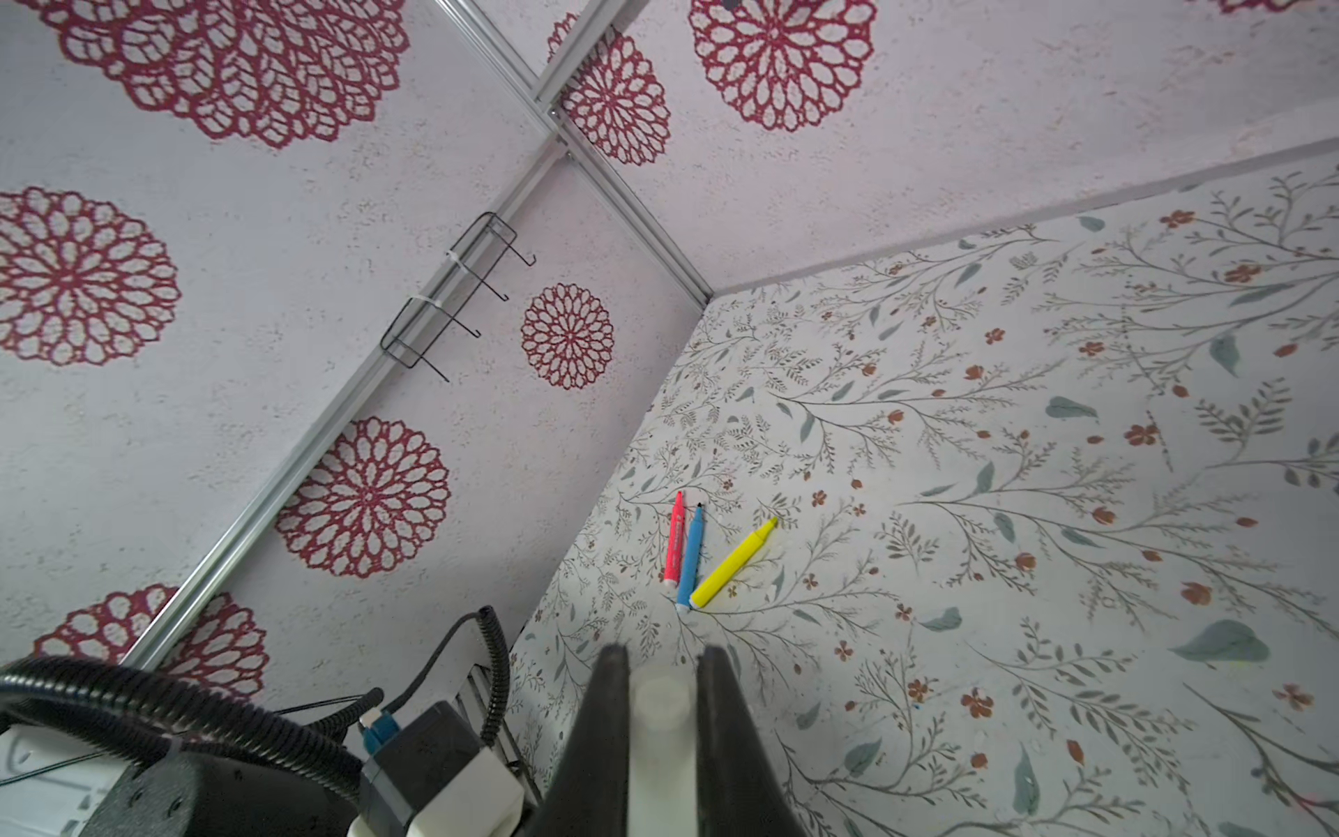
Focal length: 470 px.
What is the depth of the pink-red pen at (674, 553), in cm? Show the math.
Real size ~ 11.7 cm
Edges: (671, 588), (681, 491)
Size in pixels = sqrt((681 - 671)**2 + (588 - 491)**2) = 98 px
Depth = focal length * real size / size in pixels = 470 * 11.7 / 98 = 56.1 cm
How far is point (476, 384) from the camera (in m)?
0.73
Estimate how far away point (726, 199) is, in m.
0.73
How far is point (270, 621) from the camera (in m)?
0.60
